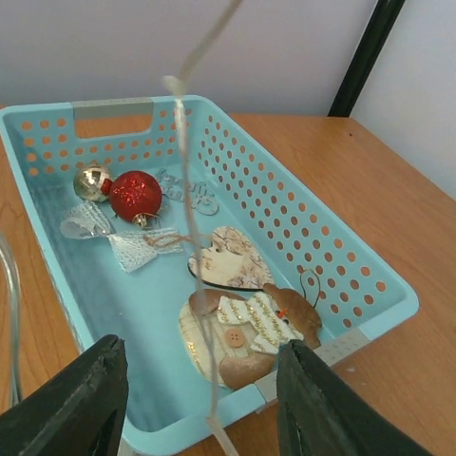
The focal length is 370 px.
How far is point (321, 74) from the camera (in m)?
0.682
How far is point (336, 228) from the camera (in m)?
0.287
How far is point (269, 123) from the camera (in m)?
0.597
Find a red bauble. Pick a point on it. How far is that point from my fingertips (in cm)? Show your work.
Where the fingertips would meet: pixel (207, 352), depth ~ 9.6 cm
Red bauble: pixel (136, 194), depth ~ 33.3 cm
Forward = object depth - fingertip depth = 33.3 - 9.6 = 23.7 cm
Right of the fingertips ~ -6.0 cm
Down from the fingertips ~ -6.1 cm
Straight-line distance = sqrt(forward**2 + right**2 + down**2) = sqrt(23.7**2 + (-6.0)**2 + (-6.1)**2) = 25.2 cm
